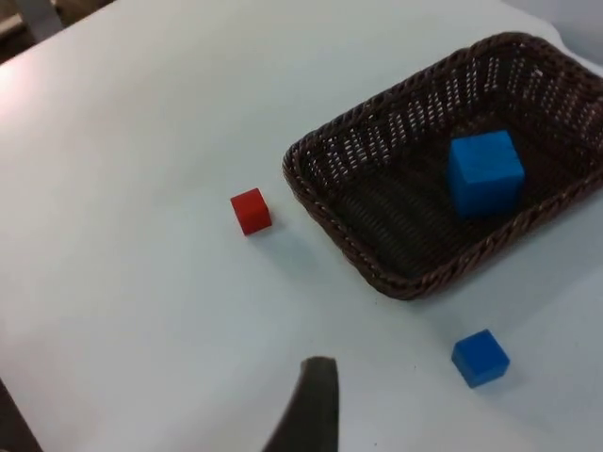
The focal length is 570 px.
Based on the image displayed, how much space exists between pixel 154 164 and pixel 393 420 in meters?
0.369

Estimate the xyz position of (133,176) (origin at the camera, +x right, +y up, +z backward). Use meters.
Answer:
(-0.179, 0.071, -0.618)

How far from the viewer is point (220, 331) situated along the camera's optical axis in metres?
0.500

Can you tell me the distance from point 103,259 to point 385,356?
286 millimetres

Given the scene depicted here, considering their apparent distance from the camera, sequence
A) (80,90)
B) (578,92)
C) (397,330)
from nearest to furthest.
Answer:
(397,330) → (578,92) → (80,90)

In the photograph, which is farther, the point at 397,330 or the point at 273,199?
the point at 273,199

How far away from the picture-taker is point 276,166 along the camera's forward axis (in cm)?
60.5

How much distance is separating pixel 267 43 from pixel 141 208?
0.915 feet

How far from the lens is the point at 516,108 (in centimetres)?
59.2

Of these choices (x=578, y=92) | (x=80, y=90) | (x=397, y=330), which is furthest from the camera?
(x=80, y=90)

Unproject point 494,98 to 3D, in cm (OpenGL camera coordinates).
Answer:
(20.1, 15.0, -60.0)

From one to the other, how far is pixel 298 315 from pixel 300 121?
24.2 cm

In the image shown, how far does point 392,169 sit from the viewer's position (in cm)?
57.1

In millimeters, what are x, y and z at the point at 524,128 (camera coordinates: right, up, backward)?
(226, 115, -584)

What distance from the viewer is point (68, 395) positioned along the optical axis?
0.482m

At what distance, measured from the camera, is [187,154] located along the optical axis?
629 mm

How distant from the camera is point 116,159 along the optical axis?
0.636 metres

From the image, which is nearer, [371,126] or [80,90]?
[371,126]

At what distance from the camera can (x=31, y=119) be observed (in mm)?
689

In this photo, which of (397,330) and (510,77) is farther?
(510,77)

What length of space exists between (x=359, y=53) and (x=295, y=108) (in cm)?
11.5

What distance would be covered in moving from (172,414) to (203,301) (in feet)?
0.339

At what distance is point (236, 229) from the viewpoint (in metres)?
0.563
